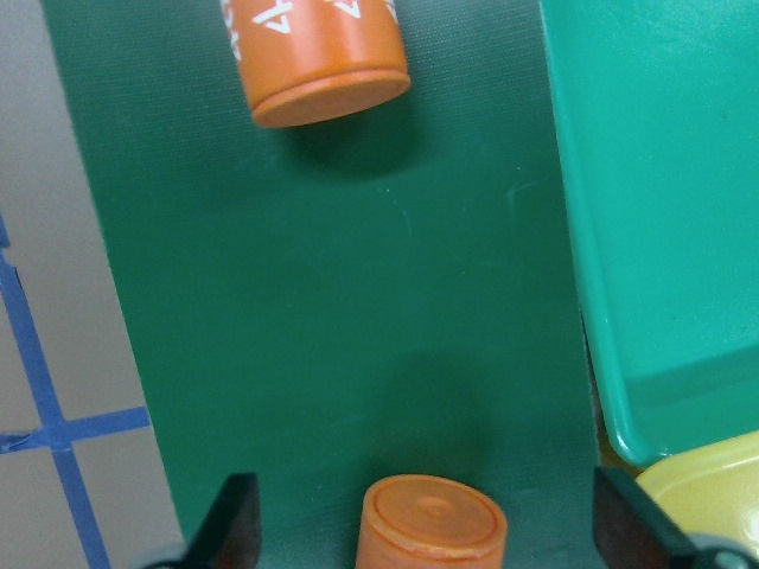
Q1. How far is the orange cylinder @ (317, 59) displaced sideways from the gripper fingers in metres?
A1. 0.027 metres left

